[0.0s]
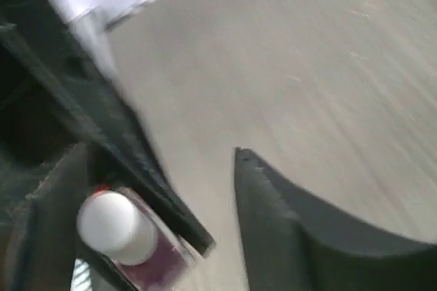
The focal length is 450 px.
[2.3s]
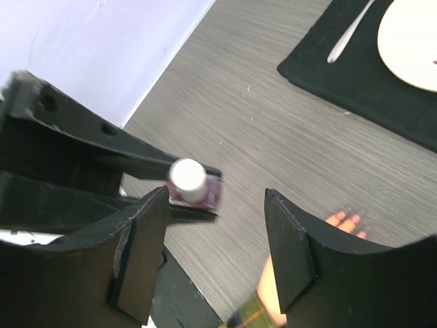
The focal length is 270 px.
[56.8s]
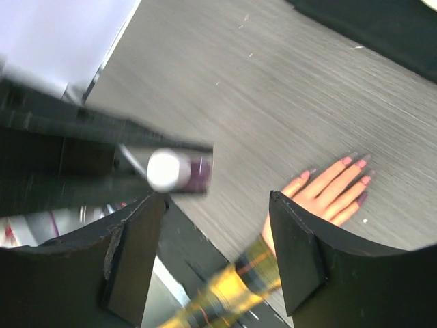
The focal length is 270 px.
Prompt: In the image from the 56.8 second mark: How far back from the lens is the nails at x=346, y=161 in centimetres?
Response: 35.1 centimetres

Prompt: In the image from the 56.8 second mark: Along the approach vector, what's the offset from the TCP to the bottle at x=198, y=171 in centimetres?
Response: 1.8 centimetres

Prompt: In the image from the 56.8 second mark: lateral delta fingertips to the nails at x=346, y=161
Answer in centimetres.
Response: 17.0 centimetres to the right

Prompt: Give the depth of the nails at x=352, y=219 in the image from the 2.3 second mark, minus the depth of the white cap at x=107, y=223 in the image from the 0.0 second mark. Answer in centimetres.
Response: 23.4 centimetres

